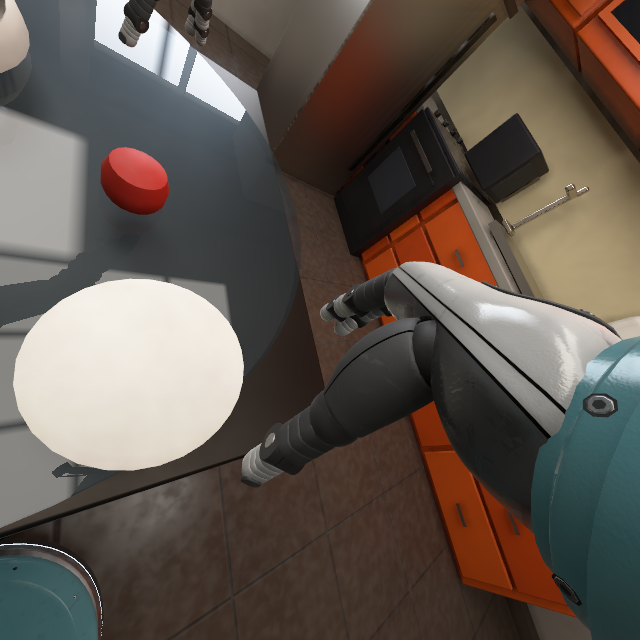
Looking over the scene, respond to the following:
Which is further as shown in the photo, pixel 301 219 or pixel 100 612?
pixel 301 219

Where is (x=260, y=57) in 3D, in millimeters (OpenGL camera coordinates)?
(-560, 2470, -2538)

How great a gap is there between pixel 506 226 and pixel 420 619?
2.265m

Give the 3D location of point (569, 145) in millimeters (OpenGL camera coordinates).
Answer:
(1522, 1064, -1645)

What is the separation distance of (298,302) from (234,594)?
105.3cm

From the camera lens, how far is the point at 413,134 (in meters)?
1.811

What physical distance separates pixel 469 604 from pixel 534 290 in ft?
6.308

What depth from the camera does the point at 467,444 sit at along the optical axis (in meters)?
0.062

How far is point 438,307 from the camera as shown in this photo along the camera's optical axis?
8.5 centimetres

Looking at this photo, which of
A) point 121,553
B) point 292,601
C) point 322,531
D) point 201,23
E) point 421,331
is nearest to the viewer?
point 421,331

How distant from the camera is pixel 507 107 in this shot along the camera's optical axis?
1.894 m

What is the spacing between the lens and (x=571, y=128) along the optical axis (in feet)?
5.383

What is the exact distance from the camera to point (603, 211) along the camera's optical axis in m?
1.528

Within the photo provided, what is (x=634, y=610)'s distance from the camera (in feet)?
0.104

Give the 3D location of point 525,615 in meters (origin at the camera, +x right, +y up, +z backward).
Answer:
(1.371, -1.972, -1.799)

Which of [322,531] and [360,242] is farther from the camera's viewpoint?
[360,242]

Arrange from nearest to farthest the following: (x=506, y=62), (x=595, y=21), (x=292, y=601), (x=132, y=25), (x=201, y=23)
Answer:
(x=132, y=25) < (x=201, y=23) < (x=292, y=601) < (x=595, y=21) < (x=506, y=62)

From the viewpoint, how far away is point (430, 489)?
1.796 metres

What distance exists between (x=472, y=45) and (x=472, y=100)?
0.658 metres

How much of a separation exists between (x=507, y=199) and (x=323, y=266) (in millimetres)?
1331

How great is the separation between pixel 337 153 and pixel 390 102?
17.89 inches

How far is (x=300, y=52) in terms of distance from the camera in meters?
1.688

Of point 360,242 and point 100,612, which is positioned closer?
point 100,612
